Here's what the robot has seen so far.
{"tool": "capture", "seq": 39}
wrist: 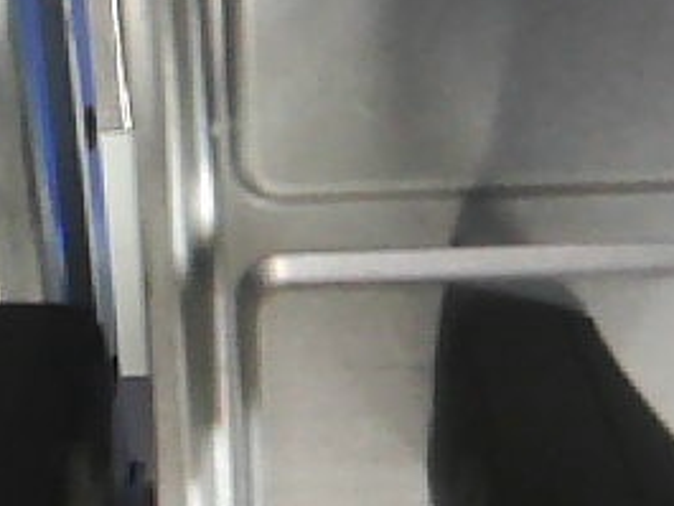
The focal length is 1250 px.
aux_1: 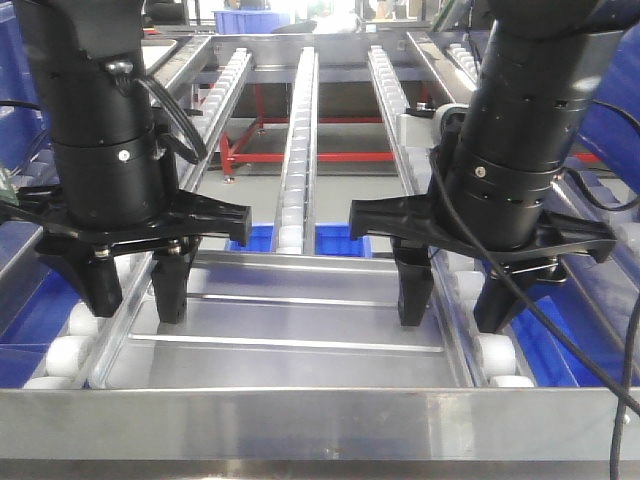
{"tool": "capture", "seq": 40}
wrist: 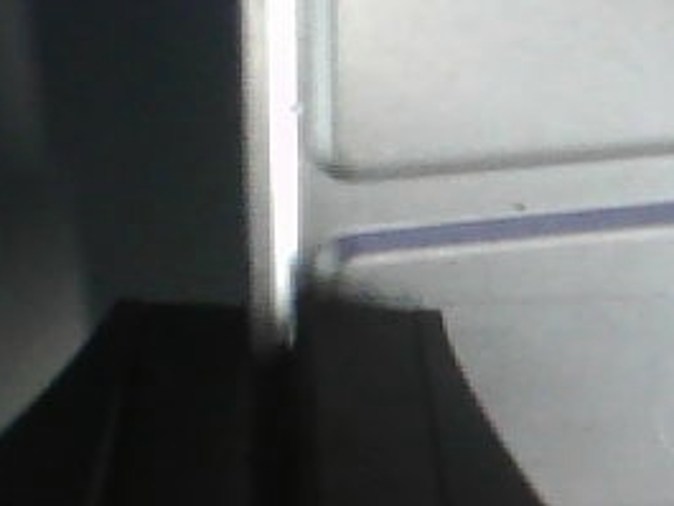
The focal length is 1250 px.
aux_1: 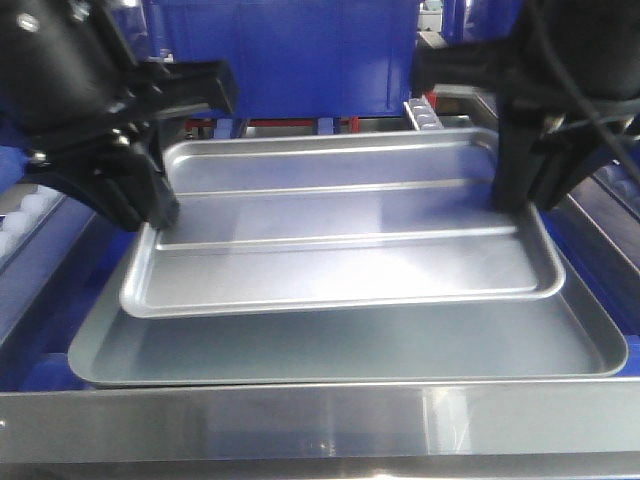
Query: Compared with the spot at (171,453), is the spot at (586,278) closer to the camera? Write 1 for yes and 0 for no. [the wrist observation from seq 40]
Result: 0
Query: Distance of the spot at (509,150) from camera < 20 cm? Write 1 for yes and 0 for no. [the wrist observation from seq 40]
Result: 1
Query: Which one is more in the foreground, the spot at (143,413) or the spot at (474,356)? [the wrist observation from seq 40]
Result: spot at (143,413)
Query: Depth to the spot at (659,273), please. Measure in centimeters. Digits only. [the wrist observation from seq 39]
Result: 12.6
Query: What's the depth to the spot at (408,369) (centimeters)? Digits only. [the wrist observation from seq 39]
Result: 13.0
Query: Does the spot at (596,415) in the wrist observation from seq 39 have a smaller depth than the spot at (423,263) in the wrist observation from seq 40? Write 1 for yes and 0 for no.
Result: 1
